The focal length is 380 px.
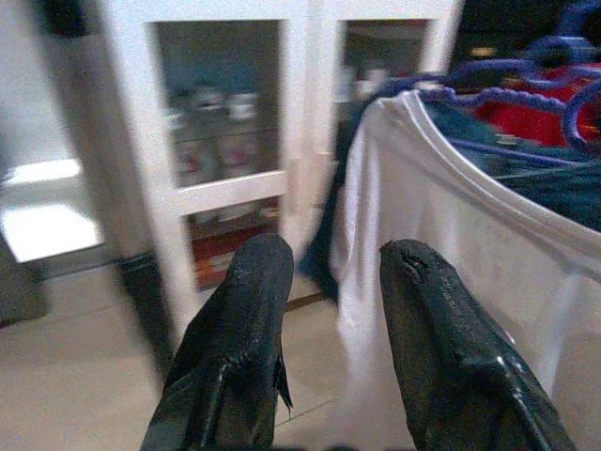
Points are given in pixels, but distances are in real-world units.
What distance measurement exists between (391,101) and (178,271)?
25.78 inches

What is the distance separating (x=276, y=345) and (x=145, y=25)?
630mm

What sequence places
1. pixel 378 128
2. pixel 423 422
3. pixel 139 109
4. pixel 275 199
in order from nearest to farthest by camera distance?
pixel 423 422 < pixel 378 128 < pixel 139 109 < pixel 275 199

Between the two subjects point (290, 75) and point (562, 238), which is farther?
point (290, 75)

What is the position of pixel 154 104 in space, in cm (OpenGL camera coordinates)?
(-25.3, 20.5, -65.5)

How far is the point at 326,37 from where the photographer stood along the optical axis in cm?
70.9

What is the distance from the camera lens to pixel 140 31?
56.0cm

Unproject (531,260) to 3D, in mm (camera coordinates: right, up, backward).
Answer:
(150, -24, -249)

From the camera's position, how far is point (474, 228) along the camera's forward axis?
0.278 meters

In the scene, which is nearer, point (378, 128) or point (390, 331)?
point (390, 331)

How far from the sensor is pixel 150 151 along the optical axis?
681mm

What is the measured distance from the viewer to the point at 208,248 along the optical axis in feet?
2.916

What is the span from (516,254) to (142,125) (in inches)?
23.78

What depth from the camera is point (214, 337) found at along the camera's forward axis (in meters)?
0.066

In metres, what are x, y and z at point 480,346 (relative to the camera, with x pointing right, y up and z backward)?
(0.029, -0.020, -0.061)

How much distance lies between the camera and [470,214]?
281 millimetres

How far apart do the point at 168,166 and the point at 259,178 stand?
0.200m

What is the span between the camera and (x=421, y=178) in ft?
1.050

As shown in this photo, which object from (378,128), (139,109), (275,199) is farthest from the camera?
(275,199)

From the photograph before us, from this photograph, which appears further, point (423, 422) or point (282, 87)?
point (282, 87)

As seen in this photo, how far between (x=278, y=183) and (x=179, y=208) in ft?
0.727

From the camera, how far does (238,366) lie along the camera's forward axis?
6.1 centimetres

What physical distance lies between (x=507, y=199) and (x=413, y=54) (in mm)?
729
